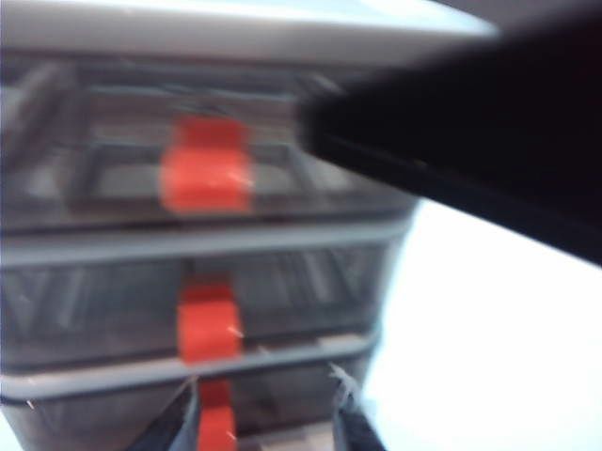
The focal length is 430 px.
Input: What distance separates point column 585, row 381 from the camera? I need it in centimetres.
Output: Roughly 22.4 centimetres.
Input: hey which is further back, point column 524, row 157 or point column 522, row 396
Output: It's point column 522, row 396.
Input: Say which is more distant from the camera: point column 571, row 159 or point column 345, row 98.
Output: The farther one is point column 345, row 98.
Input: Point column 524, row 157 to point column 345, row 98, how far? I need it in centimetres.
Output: That's roughly 3.7 centimetres.
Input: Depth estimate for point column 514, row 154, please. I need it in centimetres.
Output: About 7.4 centimetres from the camera.
